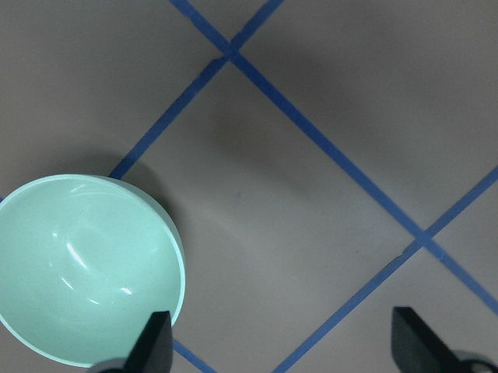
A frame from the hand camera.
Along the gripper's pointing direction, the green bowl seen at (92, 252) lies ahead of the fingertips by 15.2 cm.
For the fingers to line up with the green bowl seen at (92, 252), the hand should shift 15.2 cm left.
